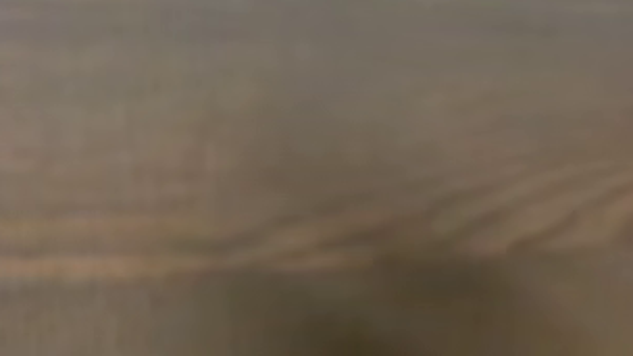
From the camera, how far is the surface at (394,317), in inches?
13.8

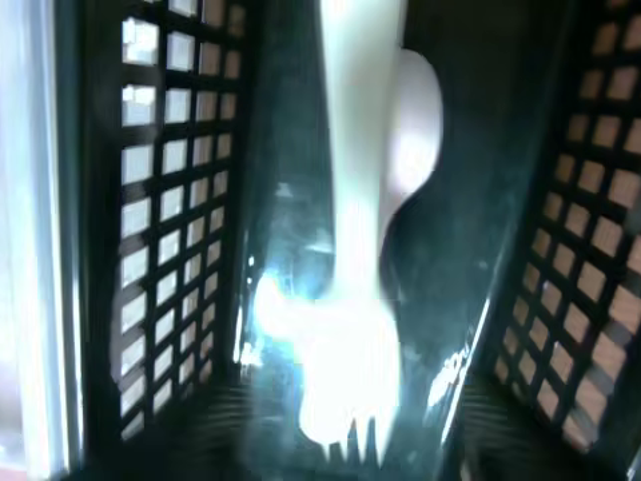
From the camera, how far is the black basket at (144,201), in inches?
3.8

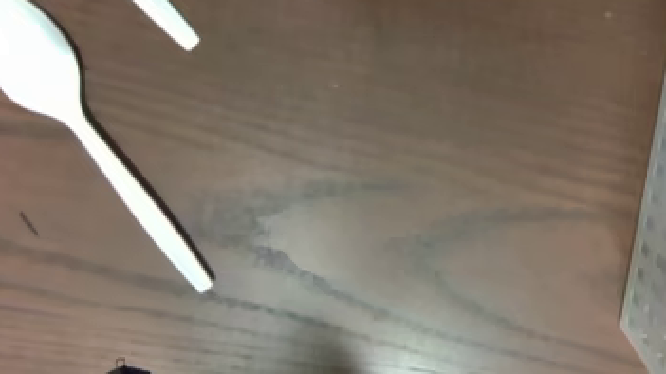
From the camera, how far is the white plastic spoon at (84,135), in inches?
12.3

